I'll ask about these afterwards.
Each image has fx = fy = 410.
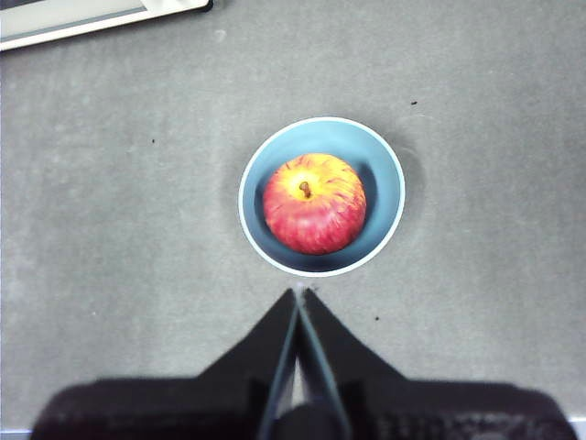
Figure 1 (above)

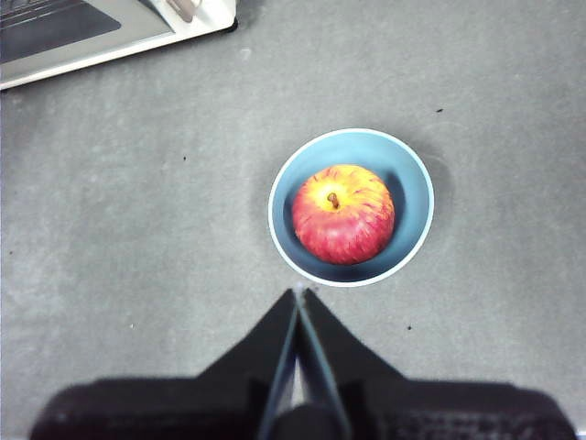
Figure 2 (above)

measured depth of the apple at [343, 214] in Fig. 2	29 cm
